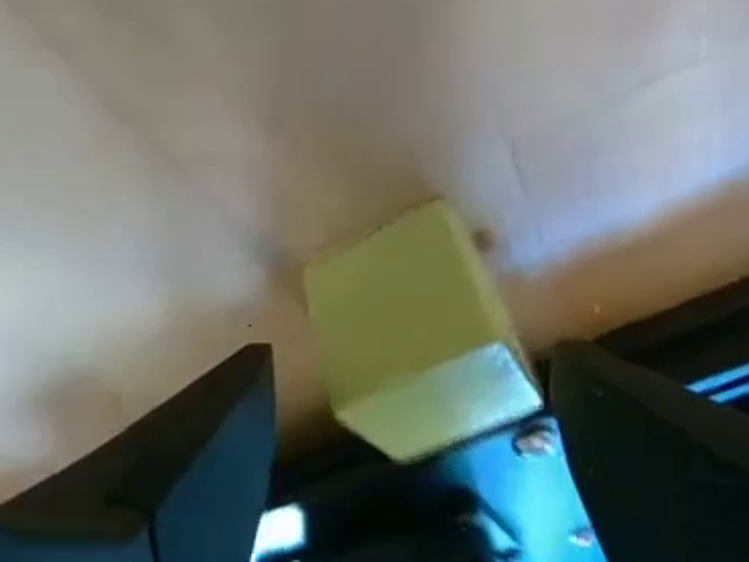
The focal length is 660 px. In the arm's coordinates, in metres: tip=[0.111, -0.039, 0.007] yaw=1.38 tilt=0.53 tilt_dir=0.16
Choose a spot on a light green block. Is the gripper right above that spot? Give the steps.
Light green block: at (427, 378)
Where the gripper would land: (409, 382)
Error right in the image ≈ 0.002 m
Error up in the image ≈ 0.007 m
Image right, in the arm's axes = (cos(yaw), sin(yaw)) = (cos(1.38), sin(1.38)) = (0.190, 0.982)
Image up, in the arm's axes = (-sin(yaw), cos(yaw)) = (-0.982, 0.190)
Move = error right · image right + error up · image up = 0.002 · (0.190, 0.982) + 0.007 · (-0.982, 0.190) = (-0.006, 0.003) m
New position = tip + move = (0.111, -0.039) + (-0.006, 0.003) = (0.105, -0.036) m
Length of the move = √((-0.006)² + 0.003²) = 0.007 m
Lined up (within 0.02 m)? 0.007 < 0.02, so yes
